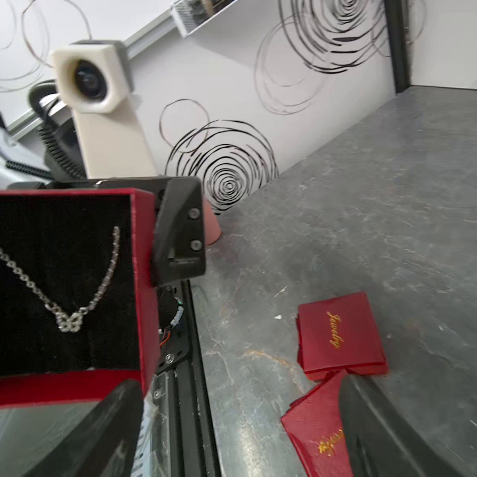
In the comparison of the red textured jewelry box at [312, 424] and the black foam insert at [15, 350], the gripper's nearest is the black foam insert.
